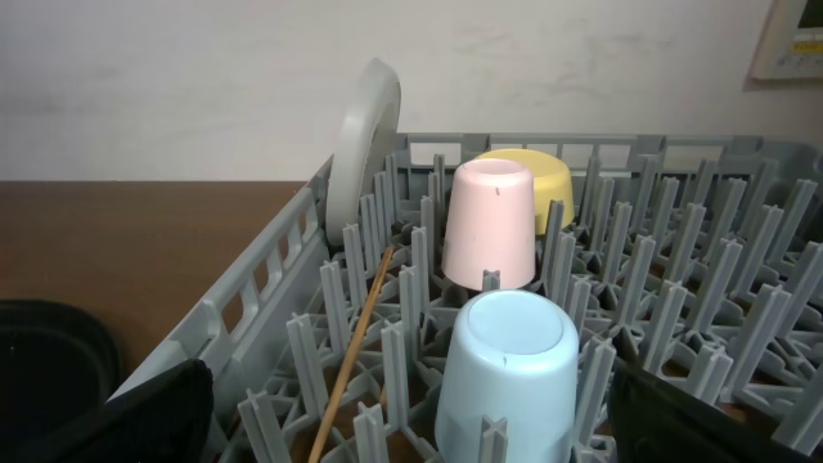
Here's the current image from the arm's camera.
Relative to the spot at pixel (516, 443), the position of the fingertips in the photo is higher.
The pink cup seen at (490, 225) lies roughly 21.3 cm from the fingertips.
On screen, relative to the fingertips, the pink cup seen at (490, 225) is higher.
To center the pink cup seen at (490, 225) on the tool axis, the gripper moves 5.7 cm right and 4.8 cm down.
